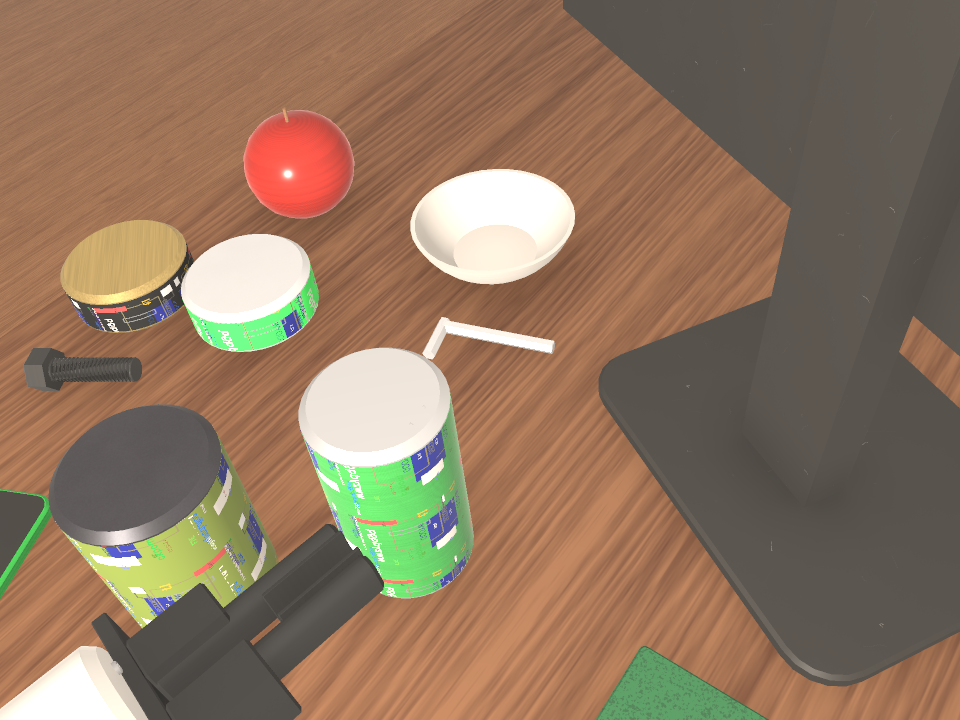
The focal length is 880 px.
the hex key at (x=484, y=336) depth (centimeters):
55.7
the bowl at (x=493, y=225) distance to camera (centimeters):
63.3
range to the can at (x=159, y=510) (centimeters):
36.0
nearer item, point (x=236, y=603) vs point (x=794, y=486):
point (x=236, y=603)
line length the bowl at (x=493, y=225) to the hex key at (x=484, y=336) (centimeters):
11.2
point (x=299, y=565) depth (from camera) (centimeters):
31.6
